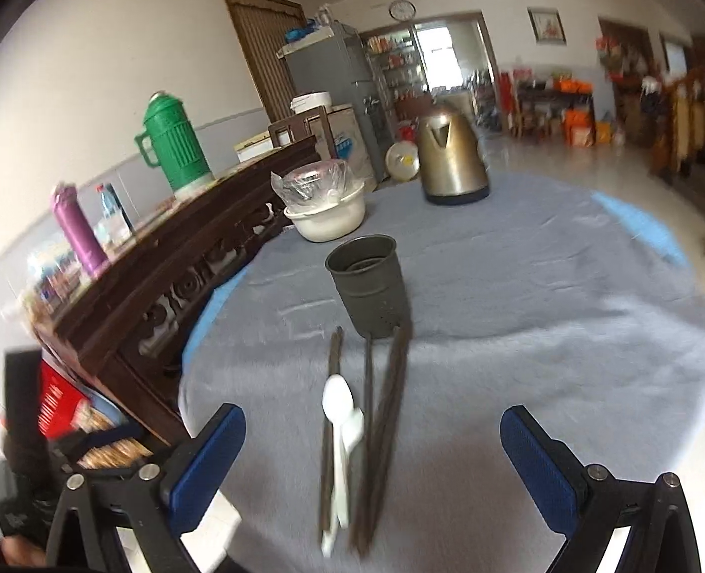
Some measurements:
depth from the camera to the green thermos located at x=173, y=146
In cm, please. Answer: 66.8
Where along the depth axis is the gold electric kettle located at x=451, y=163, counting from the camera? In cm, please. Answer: 57.1
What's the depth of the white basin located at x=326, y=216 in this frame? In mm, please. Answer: 610
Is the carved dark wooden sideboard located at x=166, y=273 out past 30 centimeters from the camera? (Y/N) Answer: Y
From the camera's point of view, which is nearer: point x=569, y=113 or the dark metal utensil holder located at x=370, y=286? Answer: dark metal utensil holder located at x=370, y=286
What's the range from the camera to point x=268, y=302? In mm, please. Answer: 528
